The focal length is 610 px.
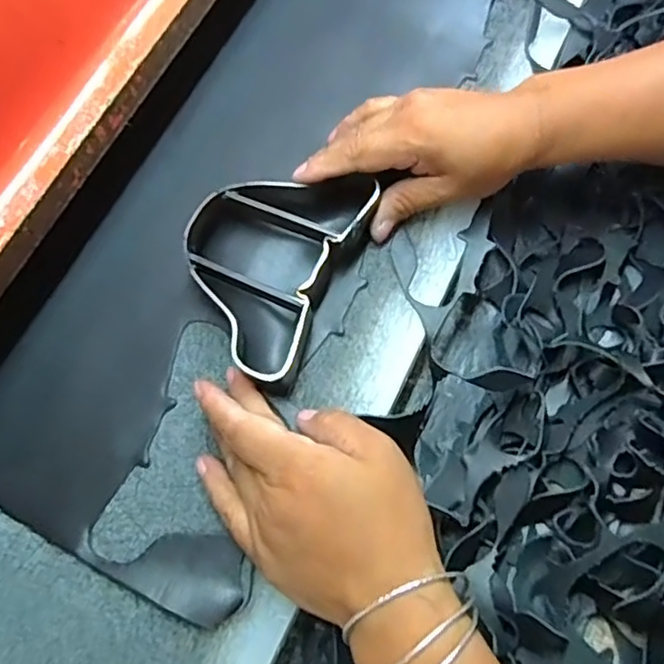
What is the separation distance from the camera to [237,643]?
12.95 inches

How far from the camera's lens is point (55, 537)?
0.348 meters

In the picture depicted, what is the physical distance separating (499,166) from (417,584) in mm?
234

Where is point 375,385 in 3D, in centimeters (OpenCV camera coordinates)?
(2.6, 3.0, 36.5)

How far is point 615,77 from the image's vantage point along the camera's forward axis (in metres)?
0.339

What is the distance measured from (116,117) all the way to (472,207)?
9.06 inches

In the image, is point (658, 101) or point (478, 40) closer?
point (658, 101)

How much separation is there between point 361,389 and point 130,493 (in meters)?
0.142

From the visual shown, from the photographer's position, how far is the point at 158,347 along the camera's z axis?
38.3 cm

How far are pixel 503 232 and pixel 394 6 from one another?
192 millimetres

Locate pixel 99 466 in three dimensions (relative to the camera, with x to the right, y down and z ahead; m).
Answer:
(-0.133, 0.075, 0.360)

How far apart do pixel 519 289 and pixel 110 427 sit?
27.1 cm

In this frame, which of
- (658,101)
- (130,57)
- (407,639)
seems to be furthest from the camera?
(130,57)

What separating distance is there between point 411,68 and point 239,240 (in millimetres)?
182

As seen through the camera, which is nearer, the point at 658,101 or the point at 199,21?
the point at 658,101

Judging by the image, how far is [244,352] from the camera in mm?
371

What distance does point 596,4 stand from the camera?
0.442 meters

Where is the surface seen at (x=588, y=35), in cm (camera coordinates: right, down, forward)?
(19.4, -22.5, 44.3)

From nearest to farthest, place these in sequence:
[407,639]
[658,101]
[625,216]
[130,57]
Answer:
[407,639] → [658,101] → [130,57] → [625,216]

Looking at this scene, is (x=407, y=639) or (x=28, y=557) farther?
(x=28, y=557)

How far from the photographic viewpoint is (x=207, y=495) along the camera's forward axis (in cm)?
35.1

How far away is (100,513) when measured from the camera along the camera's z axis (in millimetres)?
351

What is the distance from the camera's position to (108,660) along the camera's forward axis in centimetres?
33.1
